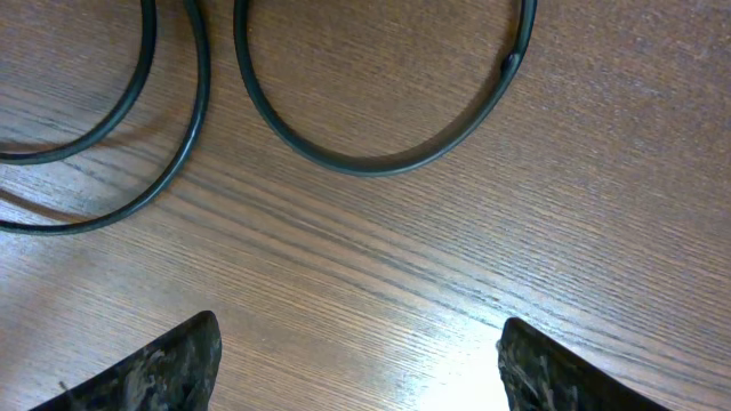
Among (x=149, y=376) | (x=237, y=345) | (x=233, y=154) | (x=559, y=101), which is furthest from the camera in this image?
(x=237, y=345)

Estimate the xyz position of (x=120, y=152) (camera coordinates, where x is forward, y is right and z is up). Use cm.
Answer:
(19.0, -12.5, 2.7)

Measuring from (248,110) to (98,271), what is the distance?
13.1cm

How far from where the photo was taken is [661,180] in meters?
0.168

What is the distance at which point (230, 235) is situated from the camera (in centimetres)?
19.6

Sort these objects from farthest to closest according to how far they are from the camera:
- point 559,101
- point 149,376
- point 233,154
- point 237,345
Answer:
point 237,345, point 233,154, point 559,101, point 149,376

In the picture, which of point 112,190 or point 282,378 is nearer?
point 112,190

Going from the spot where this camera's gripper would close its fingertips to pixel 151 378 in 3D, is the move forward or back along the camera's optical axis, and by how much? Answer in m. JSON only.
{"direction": "back", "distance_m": 0.029}

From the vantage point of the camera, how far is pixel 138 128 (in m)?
0.185

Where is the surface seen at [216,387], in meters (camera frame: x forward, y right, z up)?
(0.224, -0.089, -0.112)

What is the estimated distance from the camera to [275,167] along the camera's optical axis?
7.24 inches

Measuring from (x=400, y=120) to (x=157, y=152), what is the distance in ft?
0.406

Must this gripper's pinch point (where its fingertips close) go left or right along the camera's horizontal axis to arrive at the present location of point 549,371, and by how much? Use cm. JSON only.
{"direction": "right", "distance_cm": 3.6}

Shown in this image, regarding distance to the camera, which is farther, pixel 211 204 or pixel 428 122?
pixel 211 204

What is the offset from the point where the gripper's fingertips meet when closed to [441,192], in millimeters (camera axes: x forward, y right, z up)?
(84, 38, 40)

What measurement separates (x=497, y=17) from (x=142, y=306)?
239 mm

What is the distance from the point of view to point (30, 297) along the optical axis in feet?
0.722

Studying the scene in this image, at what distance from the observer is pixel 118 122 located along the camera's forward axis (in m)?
0.183

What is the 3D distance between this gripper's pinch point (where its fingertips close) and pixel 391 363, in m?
0.126

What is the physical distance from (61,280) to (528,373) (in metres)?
0.252

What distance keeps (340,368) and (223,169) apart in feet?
0.420

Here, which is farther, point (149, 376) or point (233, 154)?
point (233, 154)

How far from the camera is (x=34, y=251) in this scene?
0.692 ft

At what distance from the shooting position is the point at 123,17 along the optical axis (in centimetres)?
17.2

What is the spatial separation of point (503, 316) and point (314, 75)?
15.3 centimetres

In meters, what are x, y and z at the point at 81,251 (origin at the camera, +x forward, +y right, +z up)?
(0.208, -0.159, -0.027)

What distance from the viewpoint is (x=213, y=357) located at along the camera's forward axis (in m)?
0.090
